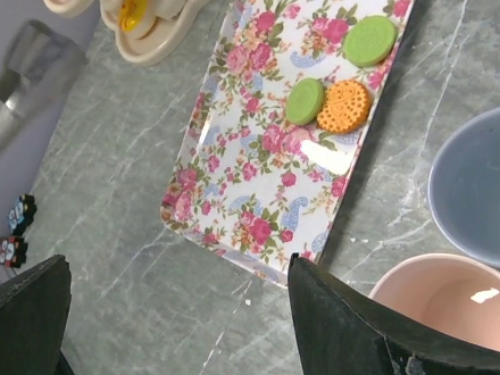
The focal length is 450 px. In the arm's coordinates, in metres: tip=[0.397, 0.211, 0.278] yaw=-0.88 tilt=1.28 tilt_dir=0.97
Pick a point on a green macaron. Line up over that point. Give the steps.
Green macaron: pixel (369, 42)
Going straight down, the gripper lands at: (429, 309)
Error right in the image: about -0.009 m
Error up in the image: about 0.226 m
Image right, in the arm's axes = (cos(yaw), sin(yaw)) = (cos(-0.88), sin(-0.88)) = (0.637, -0.771)
Image up, in the arm's axes = (-sin(yaw), cos(yaw)) = (0.771, 0.637)
Move = error right * image right + error up * image up = -0.009 * (0.637, -0.771) + 0.226 * (0.771, 0.637) = (0.169, 0.151) m
New position = tip + move = (0.397, 0.211) + (0.169, 0.151) = (0.566, 0.362) m
Distance to move = sqrt(0.169^2 + 0.151^2) = 0.227 m
Already lined up (within 0.02 m)? 0.227 >= 0.02, so no
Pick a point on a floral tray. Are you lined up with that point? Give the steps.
Floral tray: pixel (256, 190)
Going straight down, the gripper lands at: (429, 309)
Error right in the image: about -0.144 m
Error up in the image: about 0.126 m
Image right, in the arm's axes = (cos(yaw), sin(yaw)) = (cos(-0.88), sin(-0.88)) = (0.637, -0.771)
Image up, in the arm's axes = (-sin(yaw), cos(yaw)) = (0.771, 0.637)
Move = error right * image right + error up * image up = -0.144 * (0.637, -0.771) + 0.126 * (0.771, 0.637) = (0.005, 0.191) m
New position = tip + move = (0.397, 0.211) + (0.005, 0.191) = (0.402, 0.402) m
Distance to move = sqrt(0.005^2 + 0.191^2) = 0.191 m
Lined up (within 0.02 m)? 0.191 >= 0.02, so no
